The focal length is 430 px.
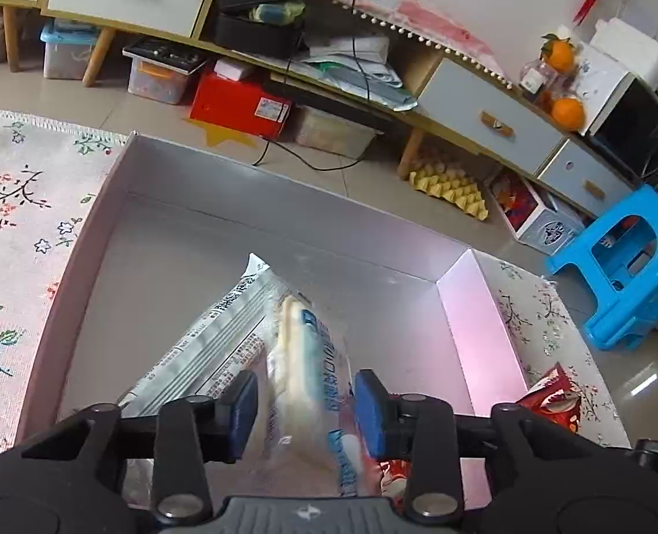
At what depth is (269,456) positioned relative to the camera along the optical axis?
129 millimetres

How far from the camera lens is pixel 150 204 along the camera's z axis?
24.7 centimetres

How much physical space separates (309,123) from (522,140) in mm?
588

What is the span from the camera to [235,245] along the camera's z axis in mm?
260

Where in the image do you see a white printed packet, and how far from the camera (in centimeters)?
(207, 344), 16.9 centimeters

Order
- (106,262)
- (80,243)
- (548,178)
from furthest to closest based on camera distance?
(548,178), (106,262), (80,243)

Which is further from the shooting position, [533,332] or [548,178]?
[548,178]

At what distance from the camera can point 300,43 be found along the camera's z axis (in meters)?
0.897

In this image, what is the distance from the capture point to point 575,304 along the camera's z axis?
1212 mm

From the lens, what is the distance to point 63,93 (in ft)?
2.672

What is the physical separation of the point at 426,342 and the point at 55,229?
0.244m

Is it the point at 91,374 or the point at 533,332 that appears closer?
the point at 91,374

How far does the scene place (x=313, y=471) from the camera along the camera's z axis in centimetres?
12.7

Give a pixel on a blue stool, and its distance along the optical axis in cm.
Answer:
(629, 263), 131.9 cm

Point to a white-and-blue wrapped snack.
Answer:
(311, 349)

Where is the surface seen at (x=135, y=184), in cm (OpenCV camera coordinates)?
(-11.7, -5.1, 24.0)

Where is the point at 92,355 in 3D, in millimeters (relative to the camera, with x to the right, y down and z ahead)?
(-106, 40, 170)

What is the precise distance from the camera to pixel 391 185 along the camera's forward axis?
1137mm

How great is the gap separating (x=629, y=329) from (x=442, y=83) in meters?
0.915

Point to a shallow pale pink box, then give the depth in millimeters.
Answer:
(479, 326), 284 millimeters

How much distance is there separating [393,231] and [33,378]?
239 mm
